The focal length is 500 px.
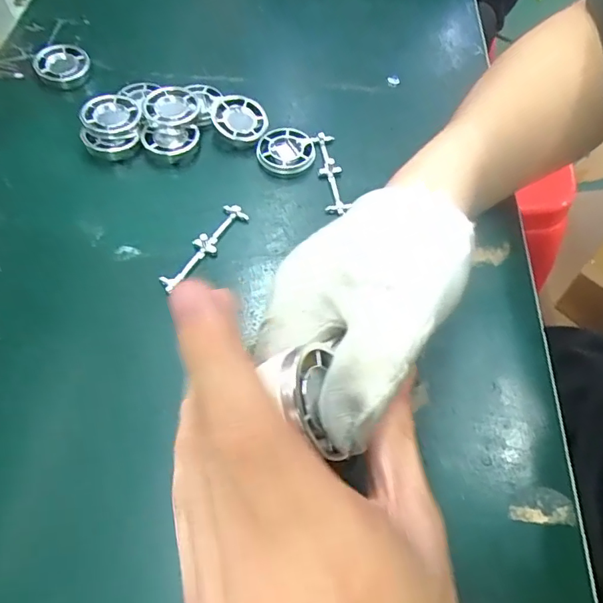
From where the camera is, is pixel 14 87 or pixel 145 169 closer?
pixel 145 169

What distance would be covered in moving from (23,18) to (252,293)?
345 mm

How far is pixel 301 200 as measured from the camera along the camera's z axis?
332 millimetres

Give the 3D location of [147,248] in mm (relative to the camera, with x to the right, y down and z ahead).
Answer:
(-94, -32, 306)

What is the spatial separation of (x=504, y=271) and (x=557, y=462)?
11.3 cm

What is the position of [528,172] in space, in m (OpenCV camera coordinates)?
(0.133, -0.076, 0.294)

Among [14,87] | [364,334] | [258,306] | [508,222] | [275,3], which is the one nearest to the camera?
[364,334]

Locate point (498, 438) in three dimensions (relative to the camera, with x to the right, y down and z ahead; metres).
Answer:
(0.106, 0.073, 0.270)

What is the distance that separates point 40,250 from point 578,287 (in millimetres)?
1114

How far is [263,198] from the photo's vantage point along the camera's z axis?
0.330 m

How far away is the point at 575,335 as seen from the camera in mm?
424

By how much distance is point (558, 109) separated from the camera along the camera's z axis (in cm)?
28.4

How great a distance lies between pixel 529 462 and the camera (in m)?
0.261

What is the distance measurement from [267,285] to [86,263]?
11.1cm

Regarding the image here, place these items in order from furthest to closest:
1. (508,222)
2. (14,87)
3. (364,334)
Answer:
1. (14,87)
2. (508,222)
3. (364,334)

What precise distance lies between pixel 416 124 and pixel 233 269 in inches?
22.47

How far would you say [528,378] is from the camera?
0.914ft

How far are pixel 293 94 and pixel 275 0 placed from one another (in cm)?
14.7

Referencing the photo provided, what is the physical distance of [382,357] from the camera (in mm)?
171

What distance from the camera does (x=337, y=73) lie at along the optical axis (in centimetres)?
66.4

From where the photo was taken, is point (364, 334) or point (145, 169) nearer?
point (364, 334)

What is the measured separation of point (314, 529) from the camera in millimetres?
119

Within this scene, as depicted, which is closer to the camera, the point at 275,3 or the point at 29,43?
the point at 29,43
